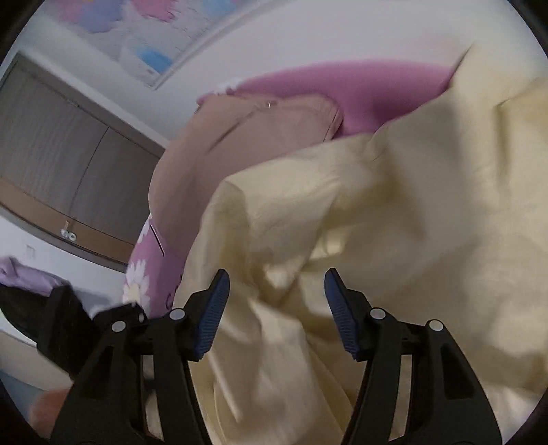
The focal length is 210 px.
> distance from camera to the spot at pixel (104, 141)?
88.0cm
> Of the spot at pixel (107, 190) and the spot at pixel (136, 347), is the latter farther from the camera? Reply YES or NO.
NO
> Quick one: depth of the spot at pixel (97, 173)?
92.6cm
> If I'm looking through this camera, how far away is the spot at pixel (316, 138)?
22.2cm
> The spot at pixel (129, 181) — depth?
111.9cm
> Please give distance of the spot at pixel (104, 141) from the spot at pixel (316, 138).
131.2cm
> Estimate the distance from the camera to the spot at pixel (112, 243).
119.3cm
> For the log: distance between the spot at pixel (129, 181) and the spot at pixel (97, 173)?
24.4cm
